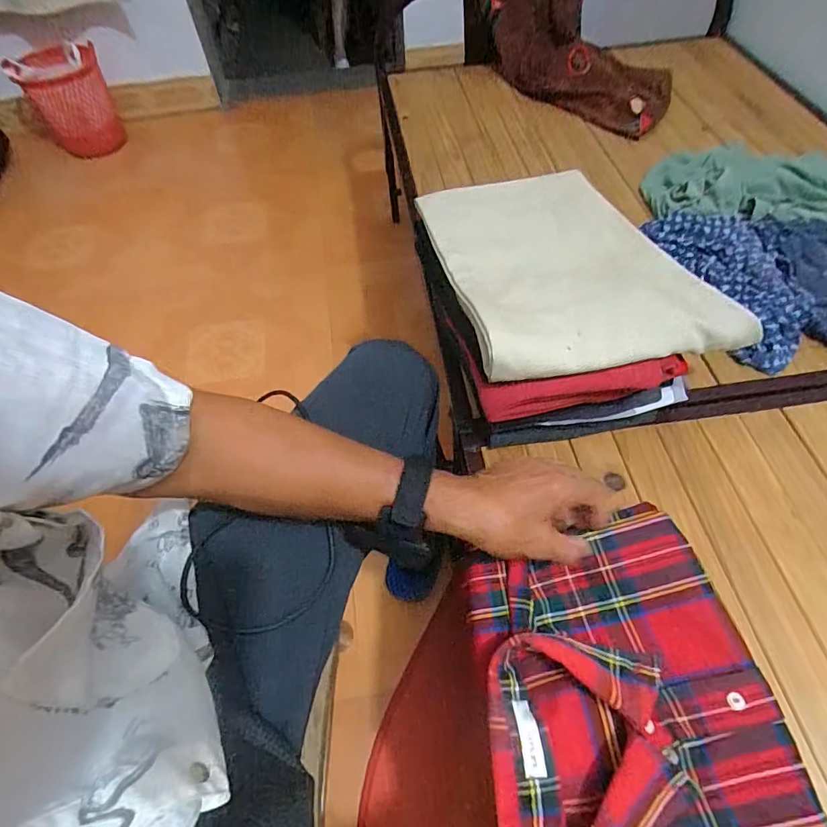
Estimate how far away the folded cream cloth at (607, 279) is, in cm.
53.6
